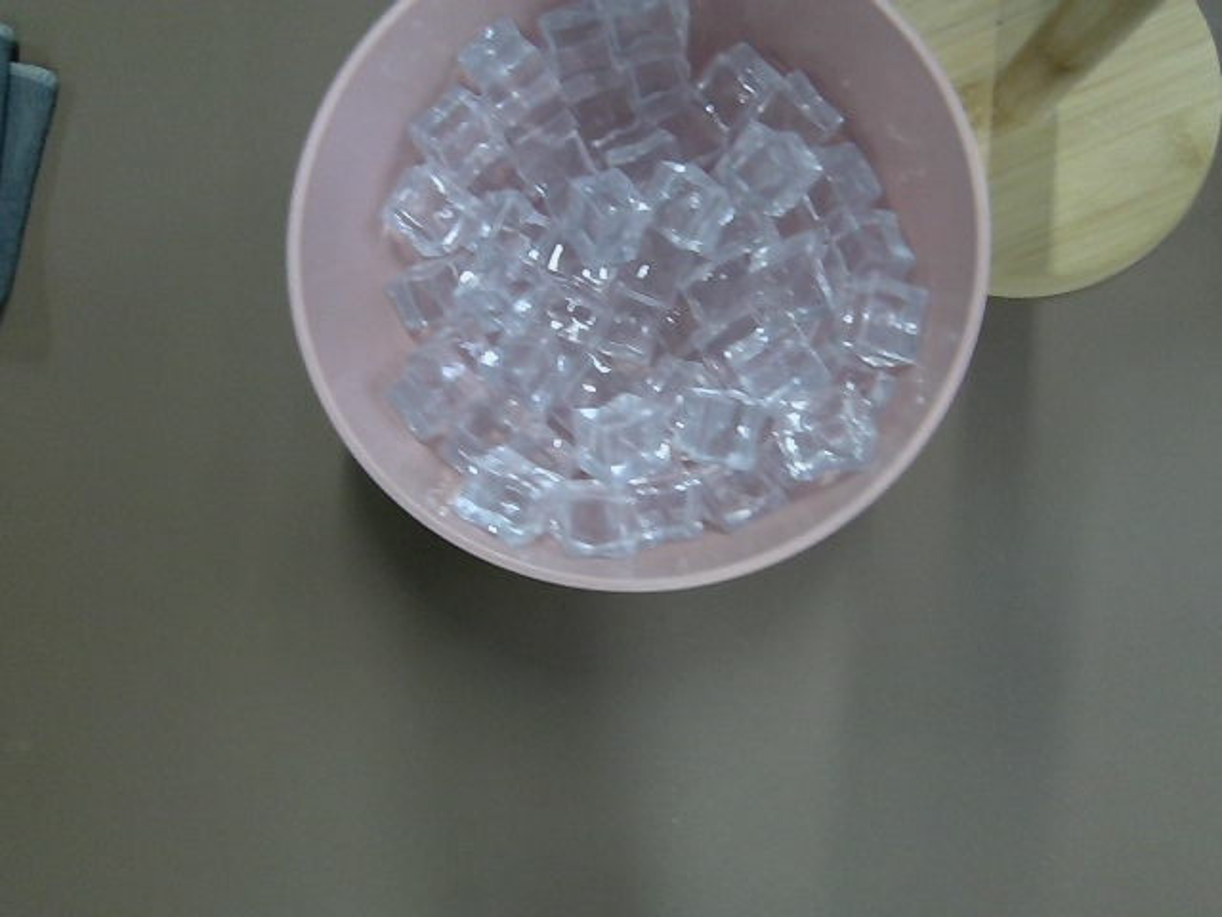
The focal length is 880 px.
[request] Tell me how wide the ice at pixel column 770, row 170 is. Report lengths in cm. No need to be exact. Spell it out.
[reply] three centimetres
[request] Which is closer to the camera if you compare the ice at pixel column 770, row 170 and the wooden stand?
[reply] the ice
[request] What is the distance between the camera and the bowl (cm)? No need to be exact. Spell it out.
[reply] twenty-seven centimetres
